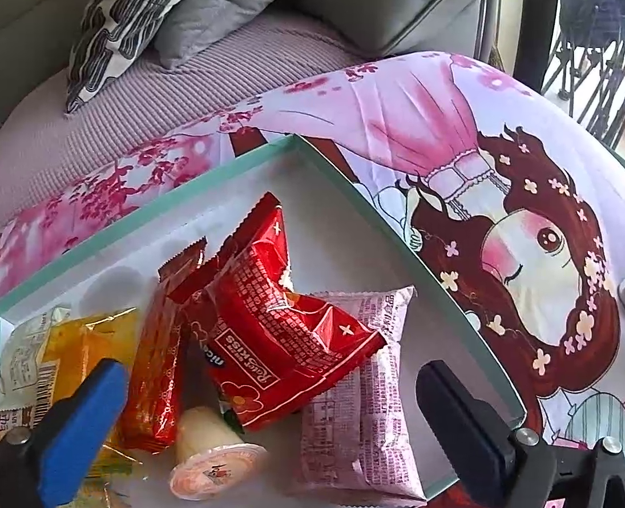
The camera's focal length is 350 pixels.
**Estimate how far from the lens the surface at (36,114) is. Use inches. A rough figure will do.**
17 in

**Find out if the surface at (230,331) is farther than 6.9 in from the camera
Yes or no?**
no

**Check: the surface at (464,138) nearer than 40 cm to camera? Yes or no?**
yes

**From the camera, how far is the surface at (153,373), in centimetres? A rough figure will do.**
15 cm

